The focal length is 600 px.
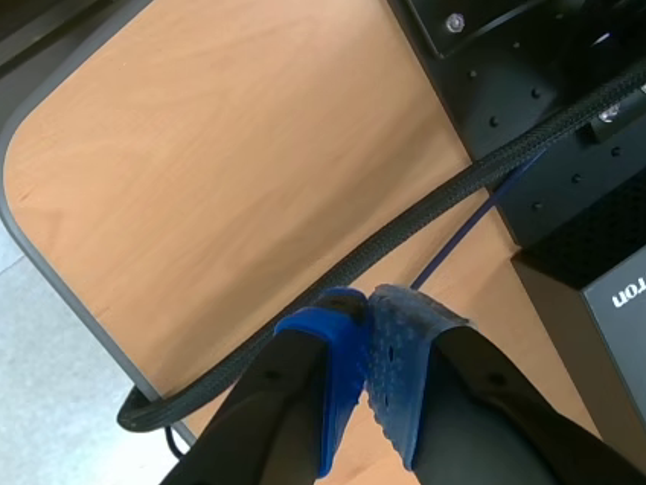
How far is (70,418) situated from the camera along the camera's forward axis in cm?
111.0

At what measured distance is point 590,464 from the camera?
7.0cm

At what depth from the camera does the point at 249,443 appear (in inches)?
2.97

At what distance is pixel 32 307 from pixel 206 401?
0.838 m

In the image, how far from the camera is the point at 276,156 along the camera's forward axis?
35.0 cm

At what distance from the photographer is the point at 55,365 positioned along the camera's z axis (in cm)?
108.6

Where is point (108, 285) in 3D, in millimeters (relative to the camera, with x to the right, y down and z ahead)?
(-125, 26, 348)

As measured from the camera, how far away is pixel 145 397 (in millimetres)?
379

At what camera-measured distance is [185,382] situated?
0.367 meters

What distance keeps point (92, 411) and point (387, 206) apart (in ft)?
3.124

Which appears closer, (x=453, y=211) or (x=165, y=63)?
(x=165, y=63)

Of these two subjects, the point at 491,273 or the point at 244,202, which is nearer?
the point at 244,202

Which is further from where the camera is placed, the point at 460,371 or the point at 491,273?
the point at 491,273

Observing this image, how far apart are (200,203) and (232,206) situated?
0.018m

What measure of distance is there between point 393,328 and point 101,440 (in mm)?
1166

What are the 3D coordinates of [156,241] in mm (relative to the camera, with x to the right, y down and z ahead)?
(-97, 0, 347)

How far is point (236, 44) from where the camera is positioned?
334 millimetres
